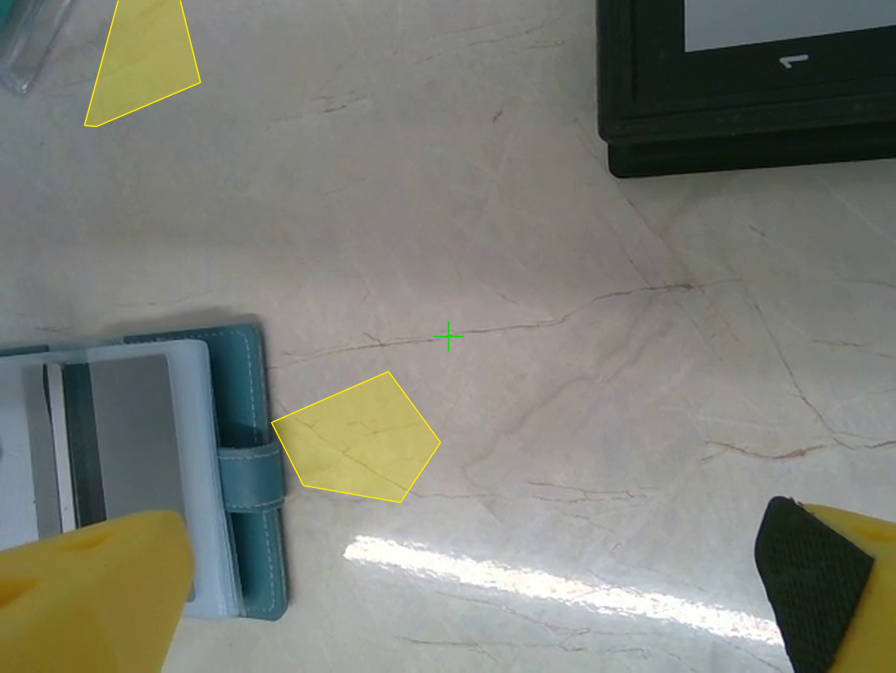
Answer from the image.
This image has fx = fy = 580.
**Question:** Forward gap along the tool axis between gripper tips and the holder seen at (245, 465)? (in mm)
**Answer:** 85 mm.

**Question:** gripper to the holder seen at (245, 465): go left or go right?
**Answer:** Left.

